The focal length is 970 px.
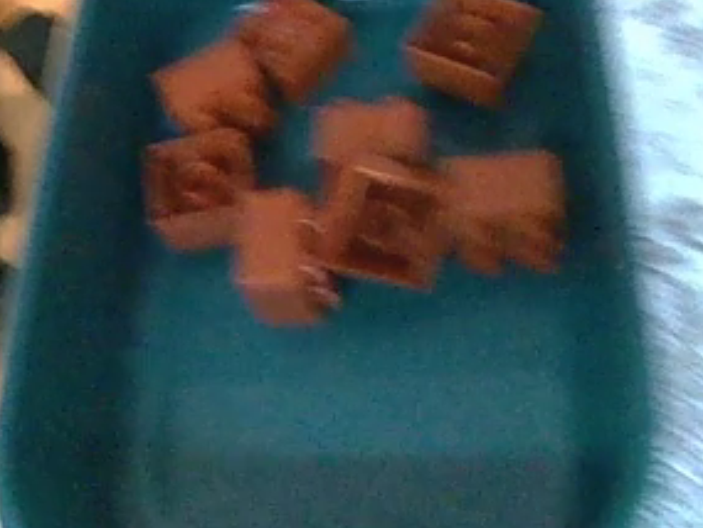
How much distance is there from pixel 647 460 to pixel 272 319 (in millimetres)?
129

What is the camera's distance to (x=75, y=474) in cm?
27.5

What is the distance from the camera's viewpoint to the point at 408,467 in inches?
11.34

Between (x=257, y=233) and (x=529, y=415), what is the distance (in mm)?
95

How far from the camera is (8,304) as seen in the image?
0.259 meters

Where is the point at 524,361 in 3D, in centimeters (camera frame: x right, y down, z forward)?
(5.0, 2.8, 29.5)

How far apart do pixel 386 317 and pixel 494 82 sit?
8.5cm

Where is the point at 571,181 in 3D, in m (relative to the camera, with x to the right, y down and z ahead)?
(0.066, -0.026, 0.301)

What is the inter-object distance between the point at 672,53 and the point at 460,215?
0.108 m

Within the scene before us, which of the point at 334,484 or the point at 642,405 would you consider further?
the point at 334,484

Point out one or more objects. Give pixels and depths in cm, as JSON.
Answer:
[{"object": "teal tray", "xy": [363, 499], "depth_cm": 28.7}]

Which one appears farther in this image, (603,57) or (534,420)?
(534,420)

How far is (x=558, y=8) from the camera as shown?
30.9 cm

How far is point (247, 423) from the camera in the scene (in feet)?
0.991

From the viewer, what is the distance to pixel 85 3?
0.305 metres

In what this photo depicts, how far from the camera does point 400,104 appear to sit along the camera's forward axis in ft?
1.009

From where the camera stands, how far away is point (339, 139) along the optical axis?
30.3cm

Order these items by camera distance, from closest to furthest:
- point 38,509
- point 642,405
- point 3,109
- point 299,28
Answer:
point 642,405
point 38,509
point 299,28
point 3,109
